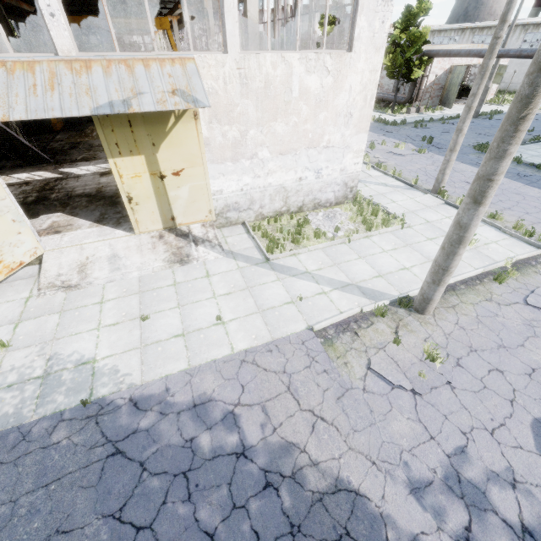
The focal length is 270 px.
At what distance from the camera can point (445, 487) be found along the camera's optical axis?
171 inches

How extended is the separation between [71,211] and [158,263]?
5411 mm

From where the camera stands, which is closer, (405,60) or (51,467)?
(51,467)

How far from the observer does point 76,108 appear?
235 inches

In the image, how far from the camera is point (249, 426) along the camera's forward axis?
507 cm

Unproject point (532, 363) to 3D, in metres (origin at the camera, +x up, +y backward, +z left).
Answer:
(-2.08, -6.03, -5.83)

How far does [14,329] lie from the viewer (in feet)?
22.6

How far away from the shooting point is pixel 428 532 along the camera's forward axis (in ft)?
12.9

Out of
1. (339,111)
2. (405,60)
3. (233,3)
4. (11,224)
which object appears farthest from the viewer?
(405,60)

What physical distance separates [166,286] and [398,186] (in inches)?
482

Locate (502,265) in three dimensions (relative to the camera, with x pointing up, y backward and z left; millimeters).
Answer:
(150, -8719, -7479)

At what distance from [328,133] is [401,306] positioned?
6787 mm

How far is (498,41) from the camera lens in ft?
31.3

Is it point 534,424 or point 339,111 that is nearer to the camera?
point 534,424

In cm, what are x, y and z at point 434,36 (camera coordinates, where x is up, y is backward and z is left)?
(4239, -4906, -2967)

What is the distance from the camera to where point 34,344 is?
21.4 ft

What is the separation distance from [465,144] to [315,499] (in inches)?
956

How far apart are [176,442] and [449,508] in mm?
4533

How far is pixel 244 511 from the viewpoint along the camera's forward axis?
414 cm

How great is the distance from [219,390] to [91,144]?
69.2 feet

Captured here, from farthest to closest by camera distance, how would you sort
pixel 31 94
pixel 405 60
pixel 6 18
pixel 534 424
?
1. pixel 405 60
2. pixel 6 18
3. pixel 31 94
4. pixel 534 424

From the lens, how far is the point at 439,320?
276 inches

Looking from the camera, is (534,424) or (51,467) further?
(534,424)
